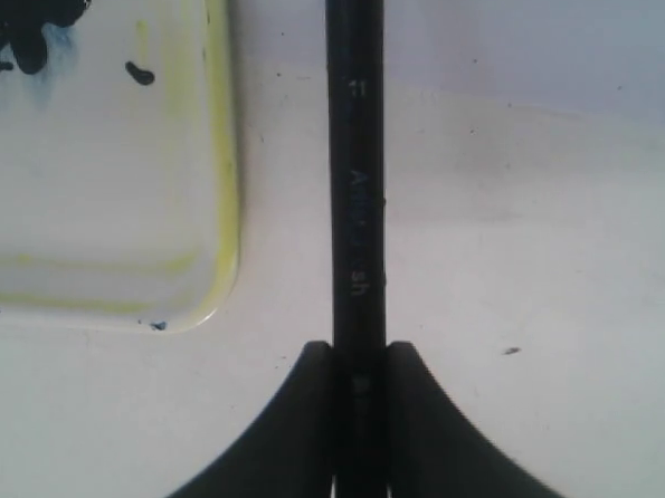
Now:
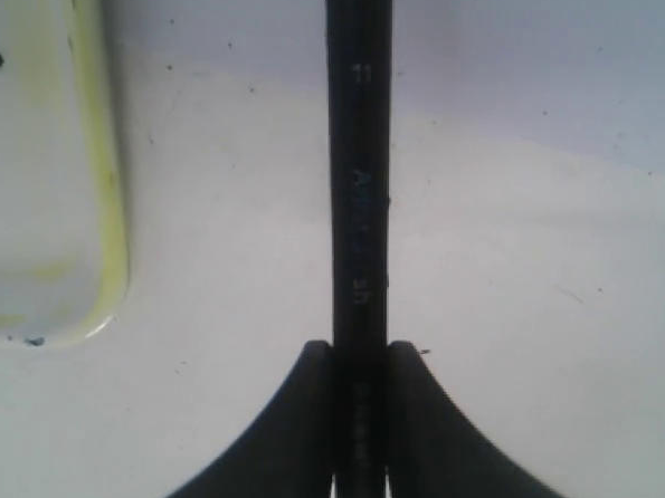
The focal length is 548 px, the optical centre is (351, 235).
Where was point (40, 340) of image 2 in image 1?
[163, 324]
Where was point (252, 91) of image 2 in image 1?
hidden
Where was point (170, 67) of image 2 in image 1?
[279, 74]
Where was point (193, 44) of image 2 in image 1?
[300, 50]
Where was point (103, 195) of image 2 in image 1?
[221, 189]
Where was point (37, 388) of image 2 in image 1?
[155, 381]
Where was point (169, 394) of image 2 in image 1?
[269, 392]
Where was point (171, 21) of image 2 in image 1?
[282, 33]
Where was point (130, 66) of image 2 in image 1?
[248, 74]
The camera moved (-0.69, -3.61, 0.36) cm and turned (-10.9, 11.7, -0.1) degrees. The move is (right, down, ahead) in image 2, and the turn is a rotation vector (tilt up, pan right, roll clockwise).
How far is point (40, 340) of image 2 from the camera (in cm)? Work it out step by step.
In image 1: (163, 324)
Lens distortion: small
With the camera's turn undone = (163, 324) rotated by (10.9, -11.7, 0.1) degrees = (30, 222)
Parallax in y = 222 − 340 = -118 px
Pixels from centre = 222 − 235 = -13 px
Depth = (focal length × move down − pixels from centre × move ahead) / parallax = (548 × (-3.61) − (-13) × 0.36) / (-118) = (-1978.28 − (-4.68)) / (-118) = -1973.6 / (-118) = 16.7 cm
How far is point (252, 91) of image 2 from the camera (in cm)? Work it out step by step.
In image 1: hidden, so can't triangulate
Estimated depth ≈ 14.7 cm
